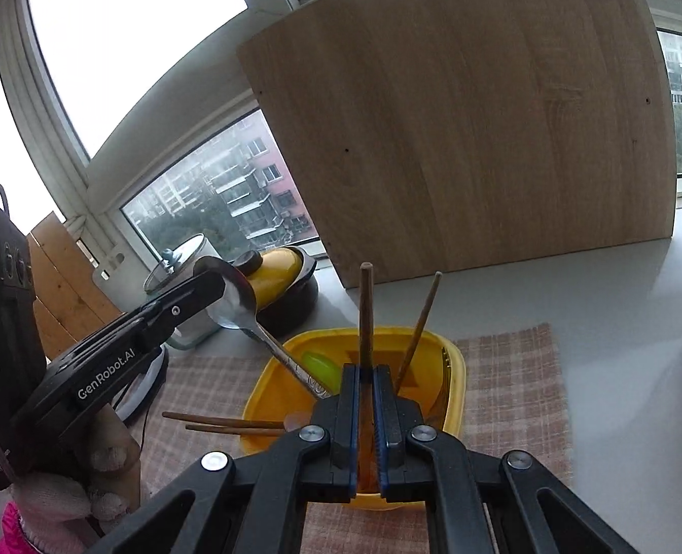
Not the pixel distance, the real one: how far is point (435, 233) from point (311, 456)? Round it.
Best guess: 38 cm.
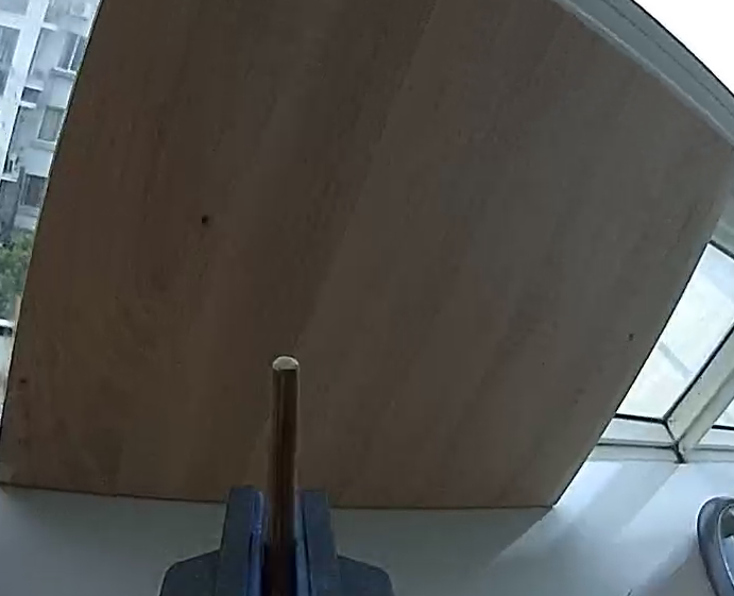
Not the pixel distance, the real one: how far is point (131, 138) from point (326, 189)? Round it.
Best guess: 12 cm.
